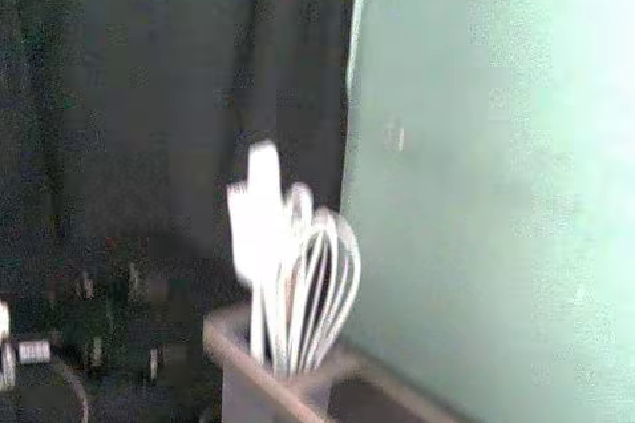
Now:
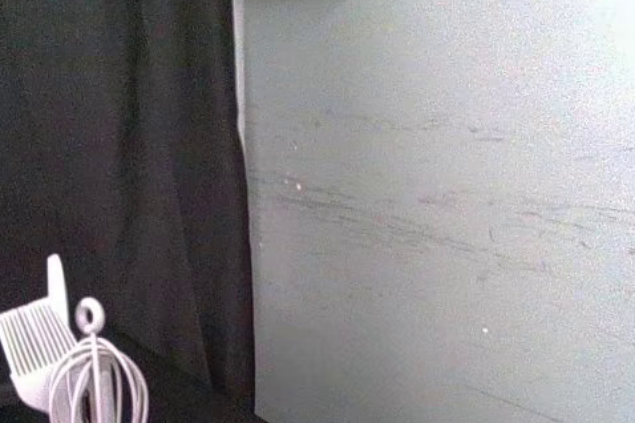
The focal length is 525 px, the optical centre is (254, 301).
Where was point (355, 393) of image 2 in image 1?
[427, 345]
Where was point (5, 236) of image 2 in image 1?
[116, 154]
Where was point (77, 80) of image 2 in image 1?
[203, 5]
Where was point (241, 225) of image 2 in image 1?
[335, 169]
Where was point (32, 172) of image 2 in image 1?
[149, 93]
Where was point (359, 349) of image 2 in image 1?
[439, 302]
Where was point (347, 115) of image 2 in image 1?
[468, 66]
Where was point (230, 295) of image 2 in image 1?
hidden
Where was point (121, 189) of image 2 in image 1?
[227, 120]
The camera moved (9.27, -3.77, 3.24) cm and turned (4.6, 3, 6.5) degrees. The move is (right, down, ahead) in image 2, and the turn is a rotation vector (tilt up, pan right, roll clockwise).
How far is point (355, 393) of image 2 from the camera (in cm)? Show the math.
Match in image 1: (427, 345)
Lens distortion: small
Corrected for the turn = (427, 345) rotated by (-4.6, -3, -6.5) degrees = (405, 368)
Disparity in x = 405 - 355 = 50 px
Pixels from centre = 405 - 254 = 151 px
Depth = (focal length * move right - pixels from centre * move ahead) / disparity = (525 * 9.27 - 151 * 3.24) / 50 = (4866.75 - 489.24) / 50 = 4377.51 / 50 = 87.6 cm
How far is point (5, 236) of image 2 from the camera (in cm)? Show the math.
Match in image 1: (116, 154)
Lens distortion: small
Corrected for the turn = (116, 154) rotated by (-4.6, -3, -6.5) degrees = (76, 214)
Disparity in x = 76 - 5 = 71 px
Pixels from centre = 76 - 254 = -178 px
Depth = (focal length * move right - pixels from centre * move ahead) / disparity = (525 * 9.27 - (-178) * 3.24) / 71 = (4866.75 - (-576.72)) / 71 = 5443.47 / 71 = 76.7 cm
